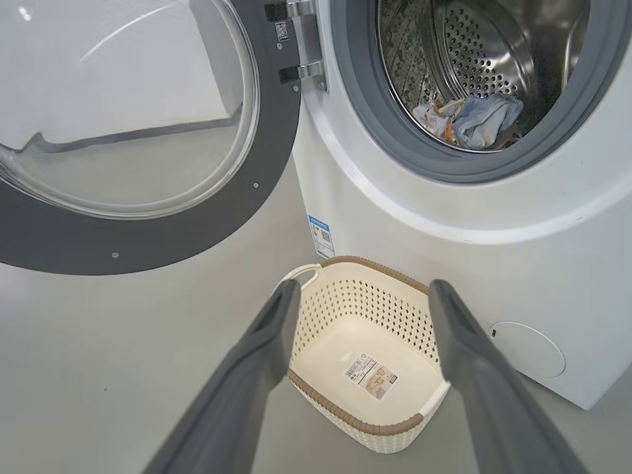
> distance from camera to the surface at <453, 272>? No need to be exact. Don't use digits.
four hundred fifty-two millimetres
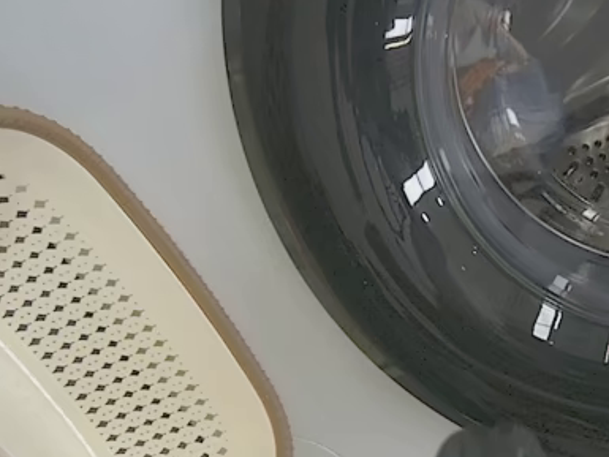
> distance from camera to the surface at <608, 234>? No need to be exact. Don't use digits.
four hundred fifty-eight millimetres
